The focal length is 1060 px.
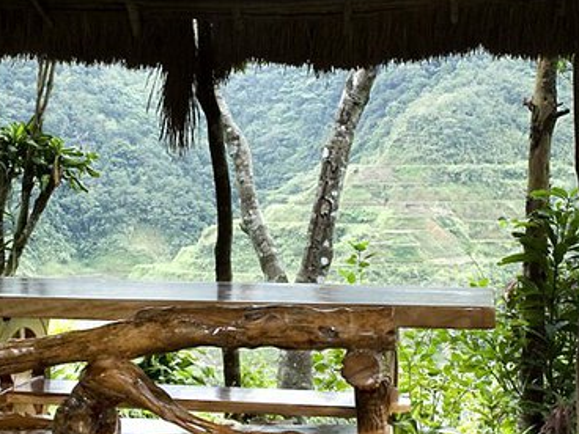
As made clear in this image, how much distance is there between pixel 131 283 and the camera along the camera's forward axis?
4.11 meters

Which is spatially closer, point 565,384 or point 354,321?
point 354,321

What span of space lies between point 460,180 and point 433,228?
660mm

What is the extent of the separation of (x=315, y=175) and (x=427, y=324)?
932 cm

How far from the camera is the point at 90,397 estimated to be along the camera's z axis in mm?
2696

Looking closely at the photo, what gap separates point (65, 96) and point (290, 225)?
3.24m

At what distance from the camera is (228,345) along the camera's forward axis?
2.60 metres

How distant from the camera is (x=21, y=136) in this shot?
19.8 ft

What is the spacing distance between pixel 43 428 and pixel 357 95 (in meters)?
4.91

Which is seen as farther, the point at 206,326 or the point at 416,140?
the point at 416,140

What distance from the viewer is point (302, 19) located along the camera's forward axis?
536cm

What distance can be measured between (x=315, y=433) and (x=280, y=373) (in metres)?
5.17

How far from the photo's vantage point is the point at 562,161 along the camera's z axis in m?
12.8

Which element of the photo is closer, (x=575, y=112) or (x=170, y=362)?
(x=575, y=112)

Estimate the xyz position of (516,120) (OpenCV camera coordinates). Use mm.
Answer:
(2479, -1061, 11873)

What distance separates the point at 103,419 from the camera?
2.74 metres

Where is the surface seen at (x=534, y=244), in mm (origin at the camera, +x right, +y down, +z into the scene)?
(1219, 138, 5426)

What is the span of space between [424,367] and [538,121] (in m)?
1.51

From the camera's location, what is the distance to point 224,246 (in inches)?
216

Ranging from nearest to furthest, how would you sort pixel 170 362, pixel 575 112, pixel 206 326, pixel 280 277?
pixel 206 326
pixel 575 112
pixel 170 362
pixel 280 277

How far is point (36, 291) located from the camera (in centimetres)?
359

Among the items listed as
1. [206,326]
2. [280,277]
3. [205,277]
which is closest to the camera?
[206,326]

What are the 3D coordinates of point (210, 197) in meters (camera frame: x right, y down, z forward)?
(-0.94, -0.23, 12.45)
